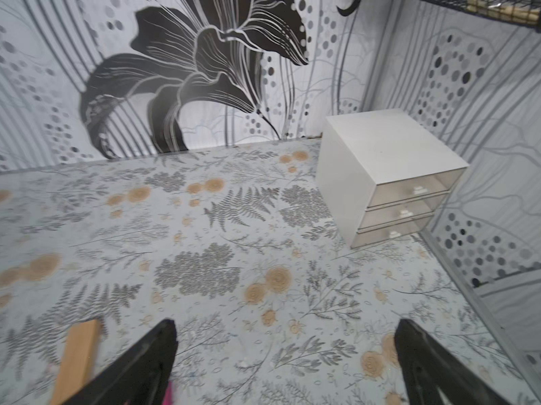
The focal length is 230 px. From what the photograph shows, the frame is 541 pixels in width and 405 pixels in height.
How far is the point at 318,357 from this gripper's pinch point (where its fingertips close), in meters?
0.244

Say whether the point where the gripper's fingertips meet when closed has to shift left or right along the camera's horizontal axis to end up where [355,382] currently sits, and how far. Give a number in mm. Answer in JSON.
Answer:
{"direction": "right", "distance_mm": 98}

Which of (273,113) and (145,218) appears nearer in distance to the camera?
(145,218)

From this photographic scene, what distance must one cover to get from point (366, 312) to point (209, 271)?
0.807 ft

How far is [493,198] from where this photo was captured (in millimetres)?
338

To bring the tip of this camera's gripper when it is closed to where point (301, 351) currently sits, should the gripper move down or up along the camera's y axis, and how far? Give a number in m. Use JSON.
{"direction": "down", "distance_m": 0.131}

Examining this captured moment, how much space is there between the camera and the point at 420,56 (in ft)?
1.439

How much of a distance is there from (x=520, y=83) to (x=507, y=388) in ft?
1.227

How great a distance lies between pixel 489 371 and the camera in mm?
272

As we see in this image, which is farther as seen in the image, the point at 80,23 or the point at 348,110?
the point at 348,110

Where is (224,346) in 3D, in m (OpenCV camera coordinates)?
(-0.059, 0.175, 0.301)

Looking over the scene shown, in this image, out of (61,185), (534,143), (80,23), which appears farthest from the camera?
(61,185)

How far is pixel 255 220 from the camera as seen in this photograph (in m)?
0.432

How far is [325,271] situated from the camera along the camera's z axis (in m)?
0.364

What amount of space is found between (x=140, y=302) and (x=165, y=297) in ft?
0.111

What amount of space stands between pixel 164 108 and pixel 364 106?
0.509 metres

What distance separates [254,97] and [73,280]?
0.468 meters

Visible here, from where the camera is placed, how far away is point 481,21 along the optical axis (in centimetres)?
32.7

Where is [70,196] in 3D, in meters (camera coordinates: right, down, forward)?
(-0.388, -0.010, 0.475)

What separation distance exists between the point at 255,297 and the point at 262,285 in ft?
0.067

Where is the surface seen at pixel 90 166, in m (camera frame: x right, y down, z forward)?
(-0.394, -0.074, 0.531)

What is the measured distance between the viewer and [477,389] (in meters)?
0.057

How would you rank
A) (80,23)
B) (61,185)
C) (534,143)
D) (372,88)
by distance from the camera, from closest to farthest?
1. (534,143)
2. (80,23)
3. (61,185)
4. (372,88)

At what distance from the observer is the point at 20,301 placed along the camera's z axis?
1.132ft

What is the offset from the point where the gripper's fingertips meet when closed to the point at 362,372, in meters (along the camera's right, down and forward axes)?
(0.109, 0.149, 0.183)

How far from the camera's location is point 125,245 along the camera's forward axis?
1.318 feet

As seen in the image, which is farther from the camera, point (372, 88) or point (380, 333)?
point (372, 88)
